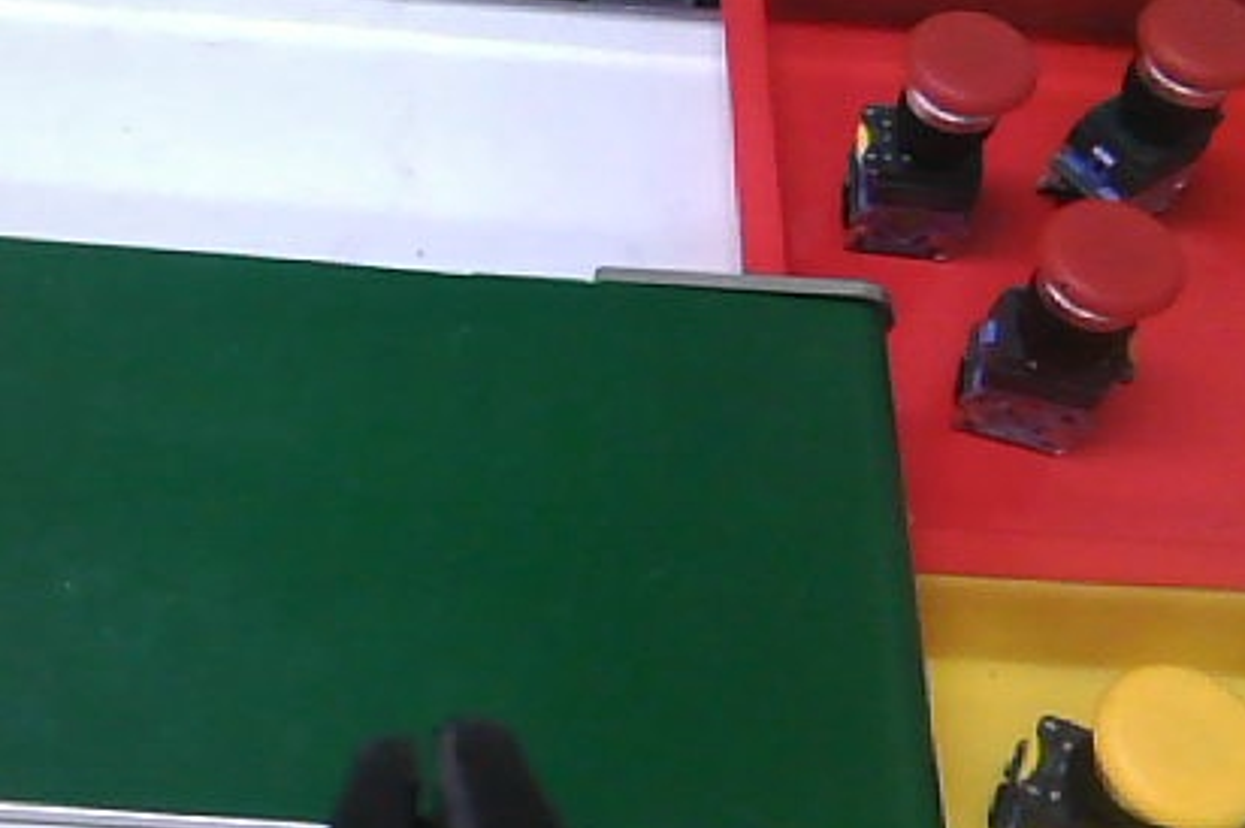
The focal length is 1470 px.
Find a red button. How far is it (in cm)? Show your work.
Location: (971, 67)
Edge pixels: (908, 66), (1034, 66)
Apparent span = 1034 − 908 = 126 px
Real span ≈ 3.5 cm
Depth = focal length × real span ÷ apparent span = 1470 × 3.5 ÷ 126 = 40.8 cm
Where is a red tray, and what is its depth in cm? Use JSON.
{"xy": [1240, 469], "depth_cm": 44.4}
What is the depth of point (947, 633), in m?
0.404
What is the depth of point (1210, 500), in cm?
43.9
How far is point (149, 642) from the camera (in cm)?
33.7
